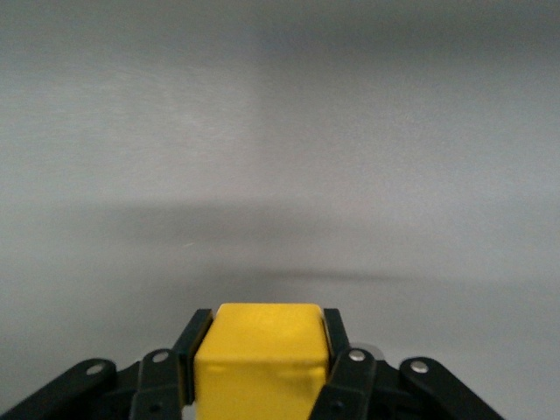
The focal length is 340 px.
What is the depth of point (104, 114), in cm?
25.6
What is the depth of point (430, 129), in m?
0.24
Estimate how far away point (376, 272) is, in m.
0.26
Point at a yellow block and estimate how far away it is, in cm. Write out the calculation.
Pixel: (261, 359)
Edges: (194, 361), (327, 361)
Size in the image = 327 - 194 = 133 px
Actual size ≈ 4.8 cm
Distance = focal length × actual size / size in the image = 340 × 4.8 / 133 = 12.3 cm
